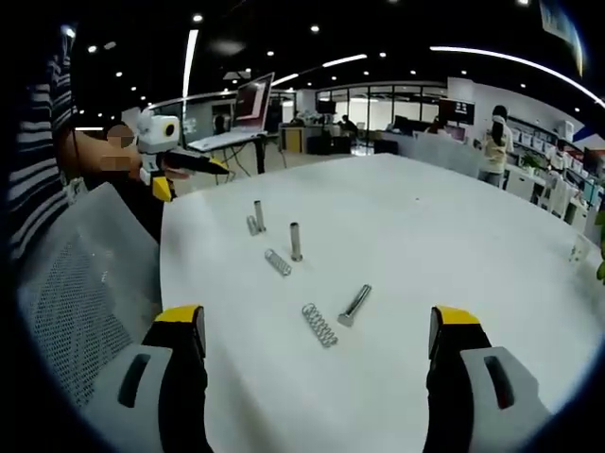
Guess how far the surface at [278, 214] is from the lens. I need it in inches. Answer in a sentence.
Its depth is about 17 in.
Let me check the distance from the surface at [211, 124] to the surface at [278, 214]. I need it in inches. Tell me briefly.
About 224 in.
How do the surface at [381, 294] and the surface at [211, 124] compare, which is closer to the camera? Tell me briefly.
The surface at [381, 294], by the look of it.
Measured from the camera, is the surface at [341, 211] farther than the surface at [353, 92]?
no
